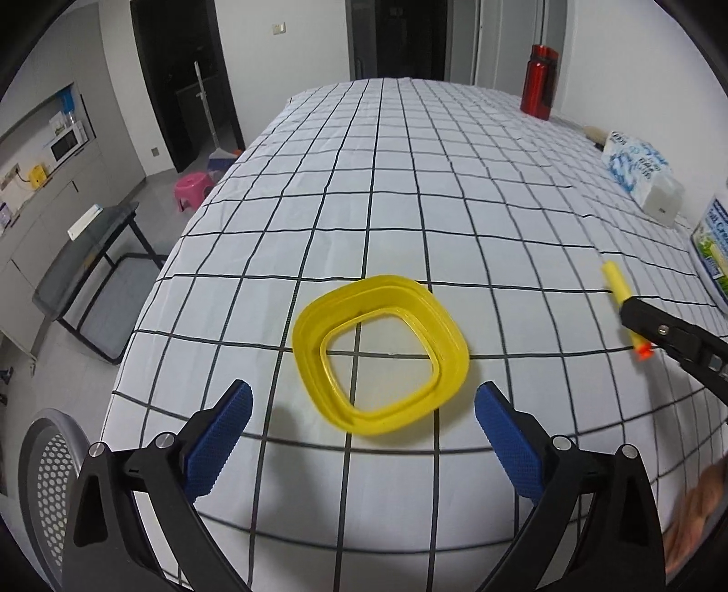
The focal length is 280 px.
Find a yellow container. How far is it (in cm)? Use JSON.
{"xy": [367, 298], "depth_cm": 14.3}
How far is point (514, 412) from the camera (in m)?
0.082
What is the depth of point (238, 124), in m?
1.721
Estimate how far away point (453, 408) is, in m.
0.119
